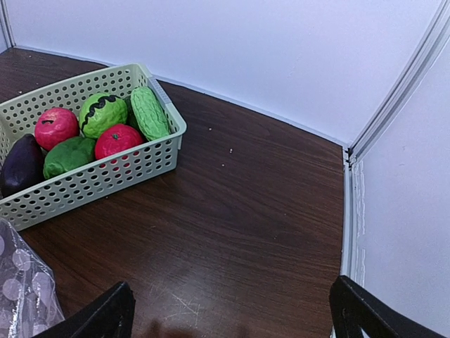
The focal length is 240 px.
Query: Which side of the black squiggle, right or left from the camera's view, can a gripper come in from sideways with no risk of bumping the eggplant?
Result: right
Query: If this photo were cropped to just its left half, would most of the green pepper seen at (74, 153) survive the crop?
Result: yes
Query: From the camera's view, is the claim 'the eggplant is not right of the black squiggle' mistaken?
Result: no
Query: To keep the green pepper seen at (74, 153) in the shot while discarding one half, left or right, which half goes?
Result: right
Query: To move the red fruit seen at (57, 126) to the centre of the picture, should it be slid right or left?
Result: right
Query: To retreat from the red fruit seen at (57, 126), should a gripper at the image's centre head left or right in the picture?
Result: right
